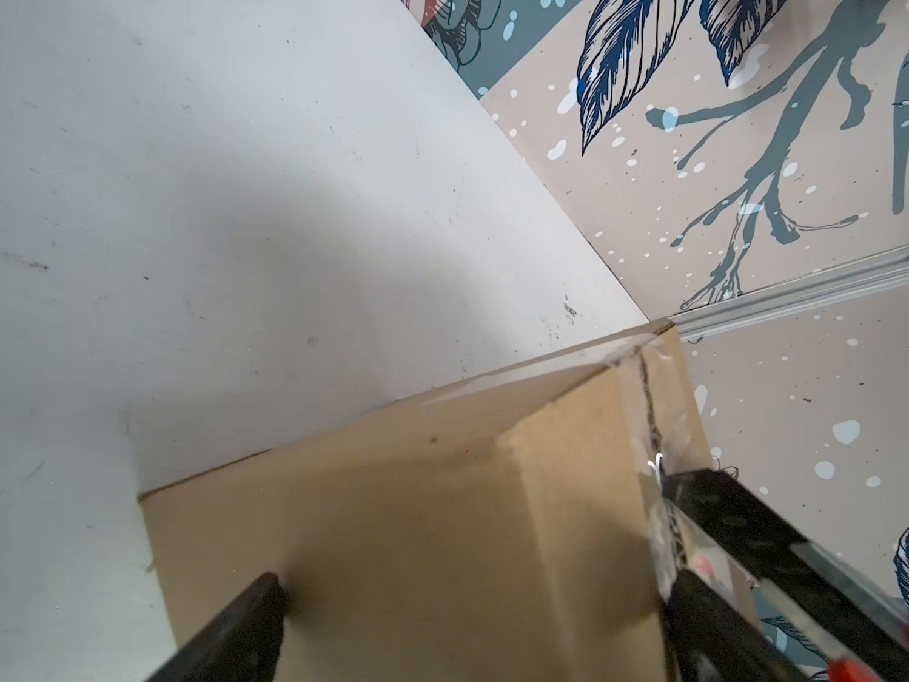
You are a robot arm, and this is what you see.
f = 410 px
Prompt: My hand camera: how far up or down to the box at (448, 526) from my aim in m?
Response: 0.035 up

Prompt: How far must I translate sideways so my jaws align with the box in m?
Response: 0.003 left

